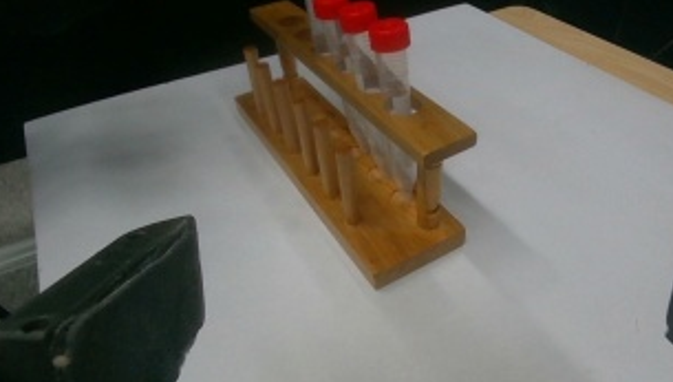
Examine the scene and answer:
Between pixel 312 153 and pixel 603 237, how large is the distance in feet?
0.658

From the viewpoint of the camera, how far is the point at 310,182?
0.341 metres

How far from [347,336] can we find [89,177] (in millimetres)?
254

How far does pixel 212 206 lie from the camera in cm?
35.4

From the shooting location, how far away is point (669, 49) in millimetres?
1281

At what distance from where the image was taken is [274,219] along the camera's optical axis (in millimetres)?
337

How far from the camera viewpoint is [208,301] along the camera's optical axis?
0.289 m

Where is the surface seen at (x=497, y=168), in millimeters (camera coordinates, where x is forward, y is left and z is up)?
(355, -123, 17)

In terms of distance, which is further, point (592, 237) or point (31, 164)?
point (31, 164)

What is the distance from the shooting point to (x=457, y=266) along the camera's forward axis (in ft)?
0.947

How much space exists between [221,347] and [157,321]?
0.202 metres

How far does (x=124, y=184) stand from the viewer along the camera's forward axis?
1.257 ft

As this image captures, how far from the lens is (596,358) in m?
0.233

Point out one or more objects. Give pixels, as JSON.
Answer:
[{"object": "rack", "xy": [360, 151]}]

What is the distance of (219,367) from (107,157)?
0.769 feet

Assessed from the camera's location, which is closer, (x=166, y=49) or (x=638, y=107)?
(x=638, y=107)

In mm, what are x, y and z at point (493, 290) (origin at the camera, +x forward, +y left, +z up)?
(272, -92, -58)

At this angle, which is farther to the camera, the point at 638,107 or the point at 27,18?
the point at 638,107
